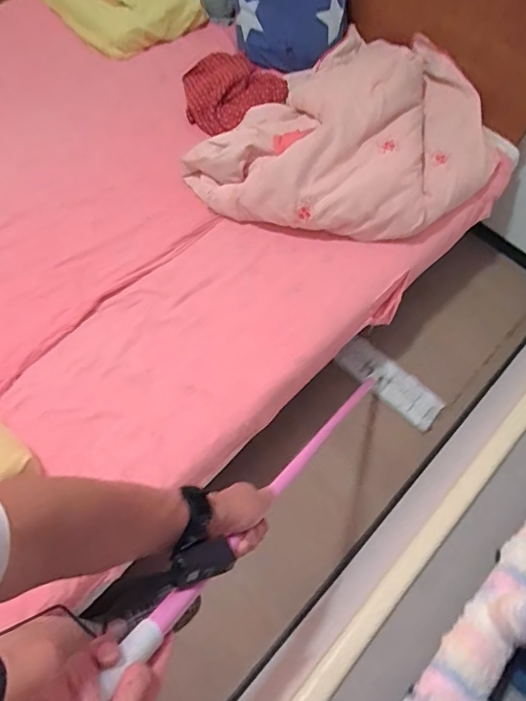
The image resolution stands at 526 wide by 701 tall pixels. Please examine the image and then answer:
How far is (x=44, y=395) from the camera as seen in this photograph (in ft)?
3.286

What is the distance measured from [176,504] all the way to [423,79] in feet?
4.343

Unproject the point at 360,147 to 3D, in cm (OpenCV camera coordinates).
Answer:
(23.4, -49.1, 118.0)

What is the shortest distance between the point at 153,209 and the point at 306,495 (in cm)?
82.9

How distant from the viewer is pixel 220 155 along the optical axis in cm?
119.4

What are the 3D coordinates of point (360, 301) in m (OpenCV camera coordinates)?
(0.228, -0.115, 1.147)

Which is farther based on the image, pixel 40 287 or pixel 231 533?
pixel 40 287

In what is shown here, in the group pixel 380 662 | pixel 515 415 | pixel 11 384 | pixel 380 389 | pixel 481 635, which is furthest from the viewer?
pixel 380 389

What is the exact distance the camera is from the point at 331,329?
1.113 m

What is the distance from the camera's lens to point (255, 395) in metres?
1.044

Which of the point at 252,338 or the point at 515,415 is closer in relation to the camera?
the point at 515,415

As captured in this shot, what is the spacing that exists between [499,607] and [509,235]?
4.706ft

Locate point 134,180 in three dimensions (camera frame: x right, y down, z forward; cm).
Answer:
(-33.2, -43.9, 126.0)

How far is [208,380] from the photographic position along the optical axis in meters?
1.062

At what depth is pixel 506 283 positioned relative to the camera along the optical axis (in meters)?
1.672

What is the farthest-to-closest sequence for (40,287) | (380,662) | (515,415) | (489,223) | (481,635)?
(489,223)
(40,287)
(515,415)
(380,662)
(481,635)

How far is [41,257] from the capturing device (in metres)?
1.157

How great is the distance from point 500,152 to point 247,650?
1.449 meters

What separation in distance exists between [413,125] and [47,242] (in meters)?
0.964

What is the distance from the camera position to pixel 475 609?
56.9 cm

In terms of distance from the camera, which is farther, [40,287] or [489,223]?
[489,223]

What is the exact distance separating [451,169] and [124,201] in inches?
33.00

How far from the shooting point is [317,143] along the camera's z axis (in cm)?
116.7
